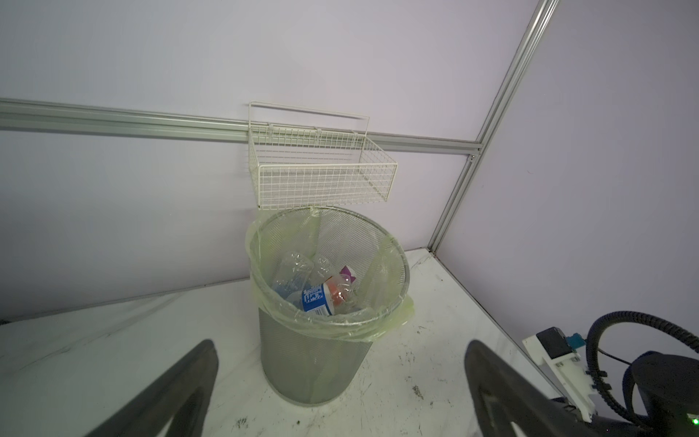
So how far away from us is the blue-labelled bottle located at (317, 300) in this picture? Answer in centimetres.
~42.2 cm
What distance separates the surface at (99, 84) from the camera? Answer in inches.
~14.9 in
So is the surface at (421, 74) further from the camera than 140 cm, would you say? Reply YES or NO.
NO
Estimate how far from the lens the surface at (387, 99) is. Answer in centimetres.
~58.1 cm
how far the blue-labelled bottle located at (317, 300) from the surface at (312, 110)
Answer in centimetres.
~36.1 cm
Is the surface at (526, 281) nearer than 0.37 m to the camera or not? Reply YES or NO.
NO
